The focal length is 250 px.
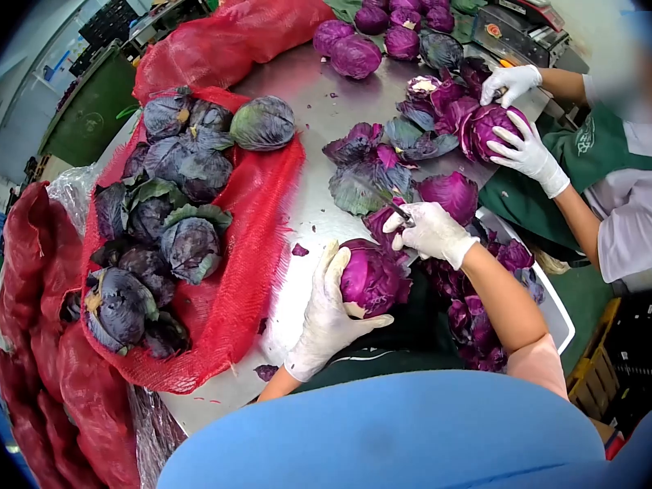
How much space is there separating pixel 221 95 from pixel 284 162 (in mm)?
240

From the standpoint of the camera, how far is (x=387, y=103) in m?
0.522

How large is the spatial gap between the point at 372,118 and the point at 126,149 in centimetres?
64.1

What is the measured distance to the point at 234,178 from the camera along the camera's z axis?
0.514m

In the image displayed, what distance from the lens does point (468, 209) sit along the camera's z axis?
43.0 centimetres

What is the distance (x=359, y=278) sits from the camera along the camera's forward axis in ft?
1.108

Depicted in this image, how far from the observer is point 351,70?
52.4 cm

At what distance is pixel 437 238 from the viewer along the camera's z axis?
310 mm

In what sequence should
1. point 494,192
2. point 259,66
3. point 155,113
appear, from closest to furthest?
1. point 155,113
2. point 494,192
3. point 259,66

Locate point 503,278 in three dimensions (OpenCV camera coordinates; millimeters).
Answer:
(236, 45, 272)

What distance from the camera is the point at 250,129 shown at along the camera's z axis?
1.514 feet

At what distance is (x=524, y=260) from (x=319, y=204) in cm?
59.6

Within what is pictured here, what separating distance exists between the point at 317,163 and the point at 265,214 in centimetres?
16.9

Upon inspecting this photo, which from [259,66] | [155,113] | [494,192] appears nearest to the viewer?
[155,113]

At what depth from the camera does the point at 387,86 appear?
554 mm

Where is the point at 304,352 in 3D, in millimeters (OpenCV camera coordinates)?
(-32, 156, 339)

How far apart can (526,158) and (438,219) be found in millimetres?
261

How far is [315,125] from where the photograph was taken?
0.562 metres

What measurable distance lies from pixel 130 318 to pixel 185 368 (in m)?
0.144

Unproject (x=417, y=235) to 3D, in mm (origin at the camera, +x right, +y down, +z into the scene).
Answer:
(129, -13, 340)

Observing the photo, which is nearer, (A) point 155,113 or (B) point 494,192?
(A) point 155,113
